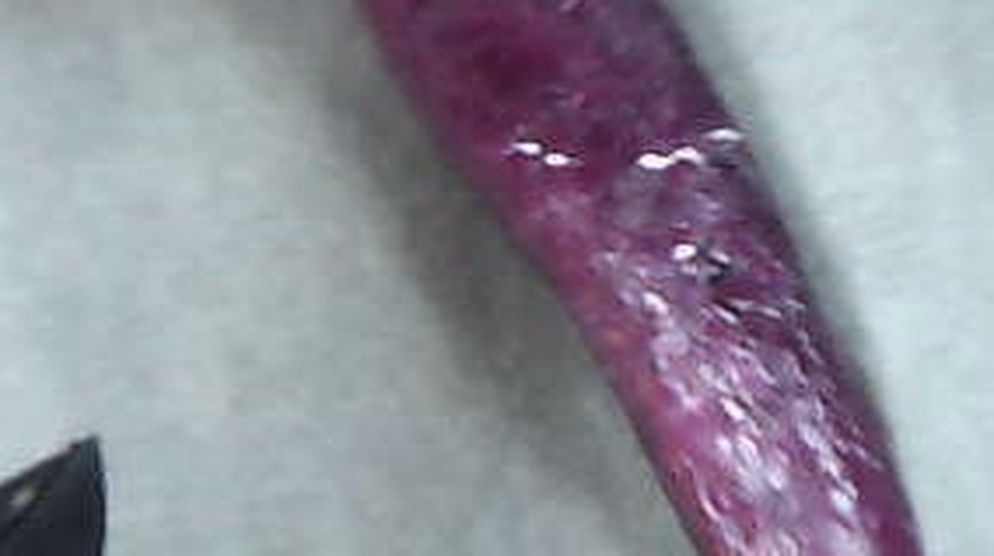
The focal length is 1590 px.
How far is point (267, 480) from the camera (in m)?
0.245
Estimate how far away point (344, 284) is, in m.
0.244
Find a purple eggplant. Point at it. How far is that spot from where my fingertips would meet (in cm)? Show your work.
Where the fingertips would meet: pixel (610, 487), depth: about 13.3 cm
Purple eggplant: pixel (519, 15), depth: about 20.7 cm
Forward = object depth - fingertip depth = 20.7 - 13.3 = 7.4 cm
Right of the fingertips: about -1.2 cm
Down from the fingertips: about -4.7 cm
Distance = sqrt(forward^2 + right^2 + down^2) = sqrt(7.4^2 + (-1.2)^2 + (-4.7)^2) = 8.8 cm
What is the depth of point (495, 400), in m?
0.247
